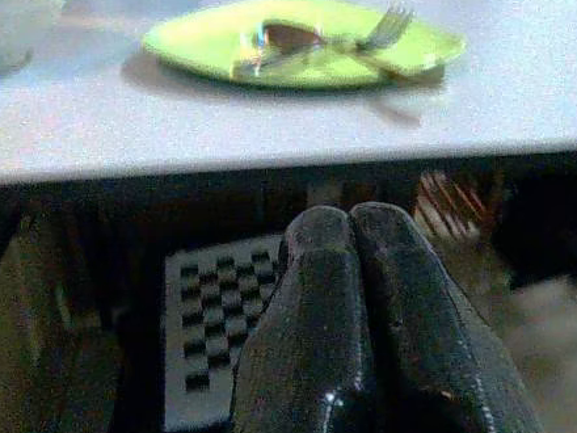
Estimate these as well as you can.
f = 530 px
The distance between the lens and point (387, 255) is 7.7 cm.
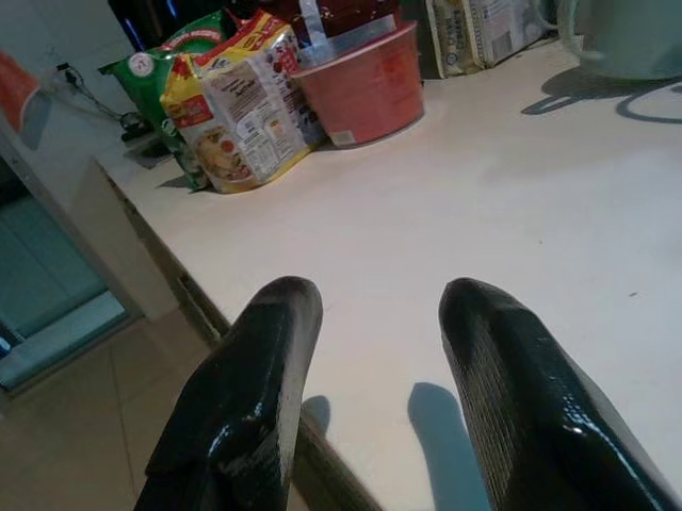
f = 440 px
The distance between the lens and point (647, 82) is 31.3 cm.
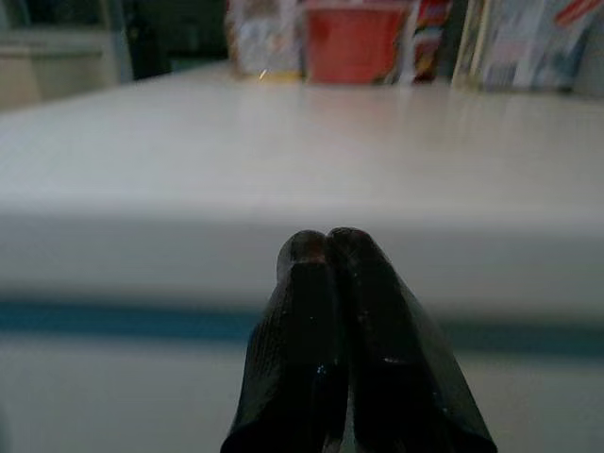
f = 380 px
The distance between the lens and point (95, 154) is 16.9 cm.
